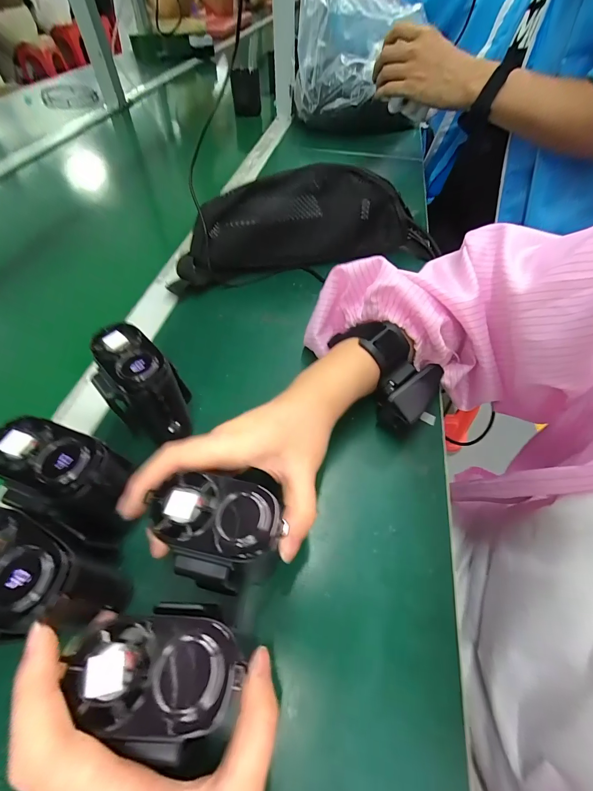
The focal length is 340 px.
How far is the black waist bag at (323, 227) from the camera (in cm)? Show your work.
Endpoints: (176, 268), (429, 235)
Actual size ≈ 31.2 cm
Apparent size = √((429 - 176)² + (268 - 235)²) = 255 px
Distance from the camera = focal length · actual size / apparent size = 340 · 31.2 / 255 = 41.6 cm
